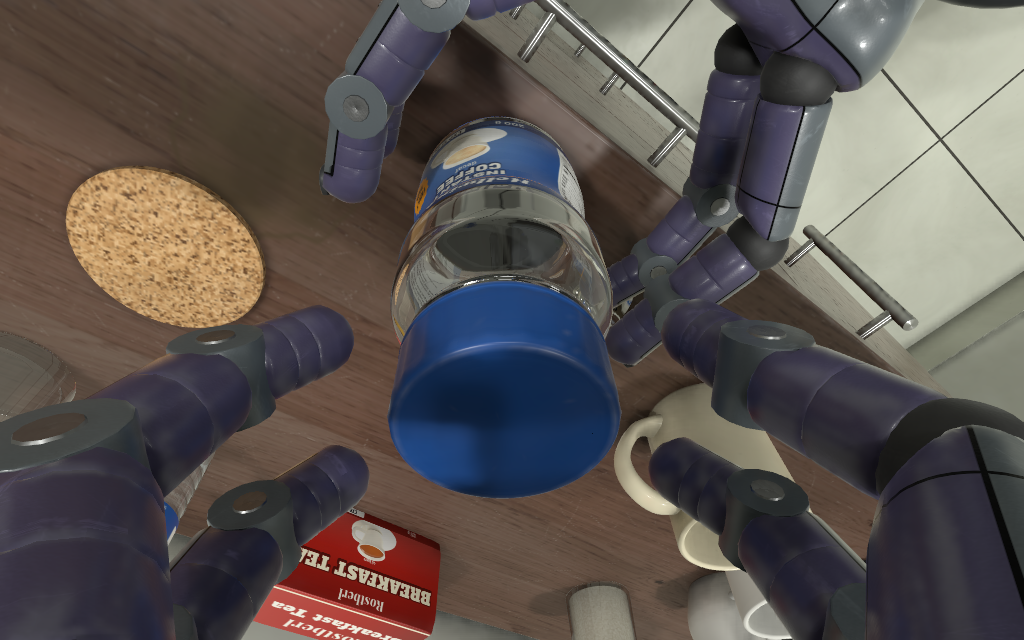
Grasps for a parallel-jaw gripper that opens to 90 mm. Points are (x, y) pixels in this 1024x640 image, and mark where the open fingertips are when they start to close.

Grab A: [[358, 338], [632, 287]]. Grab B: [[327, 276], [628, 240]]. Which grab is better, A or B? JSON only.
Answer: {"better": "A", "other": "slips"}

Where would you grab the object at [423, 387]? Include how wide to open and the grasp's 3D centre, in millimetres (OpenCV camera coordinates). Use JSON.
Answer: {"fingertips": [[364, 347], [636, 338]], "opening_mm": 85, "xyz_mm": [-3, 7, 162]}

